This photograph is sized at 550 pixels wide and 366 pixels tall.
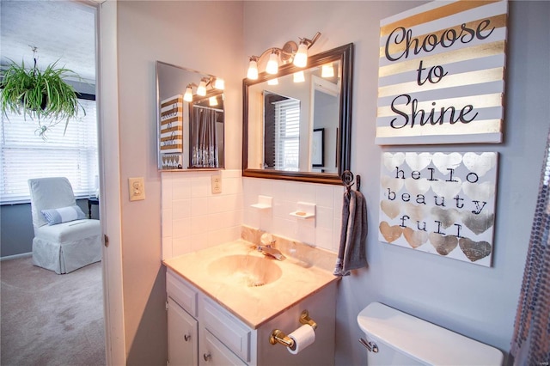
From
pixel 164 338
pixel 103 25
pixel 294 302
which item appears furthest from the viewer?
pixel 164 338

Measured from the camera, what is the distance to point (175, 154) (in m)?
1.37

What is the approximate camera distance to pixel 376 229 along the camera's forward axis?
1.12 meters

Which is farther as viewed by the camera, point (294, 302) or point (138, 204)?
point (138, 204)

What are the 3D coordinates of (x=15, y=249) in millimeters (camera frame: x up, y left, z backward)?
(-890, 3463, -3434)

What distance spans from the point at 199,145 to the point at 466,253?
1.33m

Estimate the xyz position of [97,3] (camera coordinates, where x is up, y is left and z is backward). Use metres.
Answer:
(0.83, 0.81, -1.18)

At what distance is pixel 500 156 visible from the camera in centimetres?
83

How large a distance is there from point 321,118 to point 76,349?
228 cm

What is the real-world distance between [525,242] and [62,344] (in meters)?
2.73

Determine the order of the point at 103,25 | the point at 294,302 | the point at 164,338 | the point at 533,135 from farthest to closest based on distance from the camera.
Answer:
the point at 164,338
the point at 103,25
the point at 294,302
the point at 533,135

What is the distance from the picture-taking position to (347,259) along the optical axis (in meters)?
1.11

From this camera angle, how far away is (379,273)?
112cm

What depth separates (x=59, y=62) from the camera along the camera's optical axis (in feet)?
10.2

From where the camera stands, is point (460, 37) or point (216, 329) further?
point (216, 329)

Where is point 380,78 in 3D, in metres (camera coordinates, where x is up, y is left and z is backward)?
(0.43, -0.43, -1.05)

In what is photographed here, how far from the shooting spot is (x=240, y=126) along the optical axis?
1.69 meters

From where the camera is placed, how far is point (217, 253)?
4.94 feet

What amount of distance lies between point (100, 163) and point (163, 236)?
0.48 m

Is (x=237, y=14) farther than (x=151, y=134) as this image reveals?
Yes

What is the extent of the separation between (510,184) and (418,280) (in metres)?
0.46

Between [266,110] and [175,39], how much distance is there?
612 mm

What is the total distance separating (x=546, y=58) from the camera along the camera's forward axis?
29.6 inches
